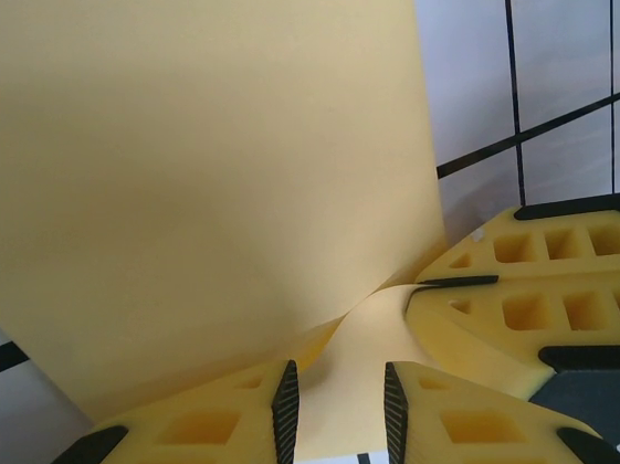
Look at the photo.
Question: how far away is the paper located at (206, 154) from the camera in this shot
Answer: 8.5 cm

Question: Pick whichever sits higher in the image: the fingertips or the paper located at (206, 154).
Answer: the paper located at (206, 154)

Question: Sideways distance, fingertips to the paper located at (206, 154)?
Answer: 2.7 cm to the left

